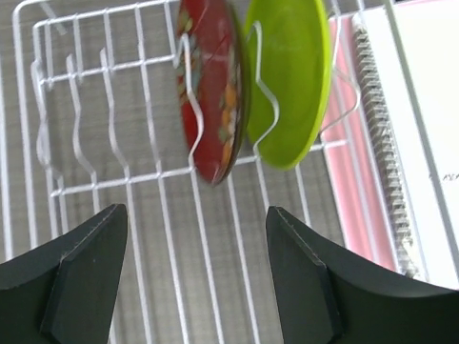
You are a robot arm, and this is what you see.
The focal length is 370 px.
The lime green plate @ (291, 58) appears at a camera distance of 25.6 centimetres.
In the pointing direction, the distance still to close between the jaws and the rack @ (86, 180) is 14.1 centimetres.
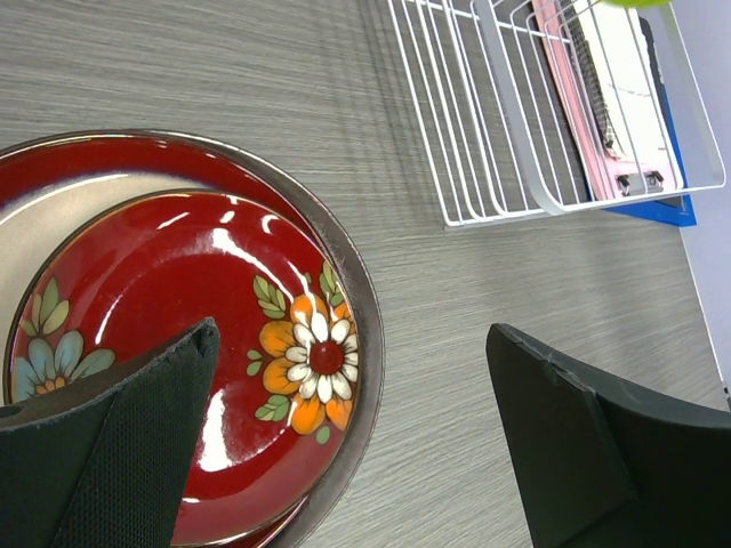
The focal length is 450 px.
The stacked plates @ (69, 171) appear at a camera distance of 18.8 centimetres.
